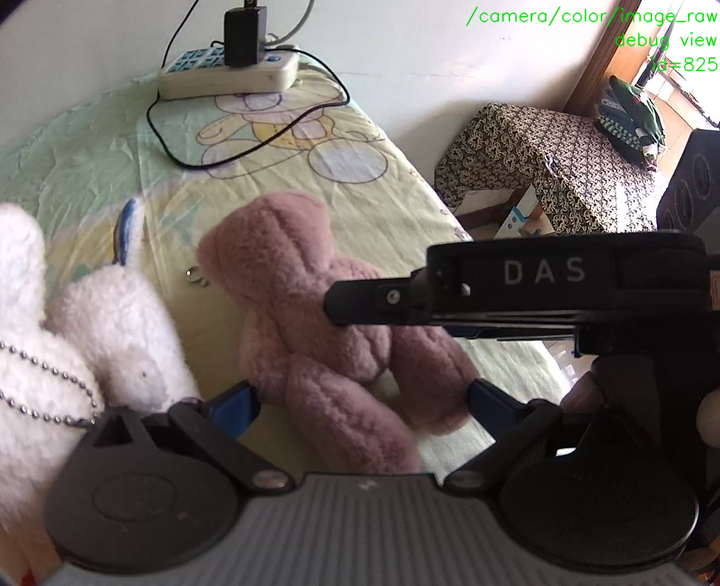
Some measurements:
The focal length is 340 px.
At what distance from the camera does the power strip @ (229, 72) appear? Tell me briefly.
About 27.1cm from the camera.

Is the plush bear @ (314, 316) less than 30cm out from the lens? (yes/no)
yes

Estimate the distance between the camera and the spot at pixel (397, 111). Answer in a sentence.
I'd estimate 64.3cm.

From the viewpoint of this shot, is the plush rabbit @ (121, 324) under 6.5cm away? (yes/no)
no

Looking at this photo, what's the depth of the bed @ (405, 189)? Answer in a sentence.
I'd say 25.7cm.

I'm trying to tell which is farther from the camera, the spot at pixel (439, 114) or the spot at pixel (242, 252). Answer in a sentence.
That would be the spot at pixel (439, 114).

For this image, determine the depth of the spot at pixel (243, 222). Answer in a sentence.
The depth is 14.1cm.

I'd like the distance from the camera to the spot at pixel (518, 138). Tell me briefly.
61.2cm or so.

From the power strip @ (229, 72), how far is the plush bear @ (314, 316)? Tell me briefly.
Straight line: 30.9cm.

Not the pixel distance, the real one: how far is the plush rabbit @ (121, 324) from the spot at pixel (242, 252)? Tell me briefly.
Approximately 6.1cm.

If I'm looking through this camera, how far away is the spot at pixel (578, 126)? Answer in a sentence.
It's about 74.2cm away.

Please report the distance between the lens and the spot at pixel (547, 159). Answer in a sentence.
I'd say 57.7cm.

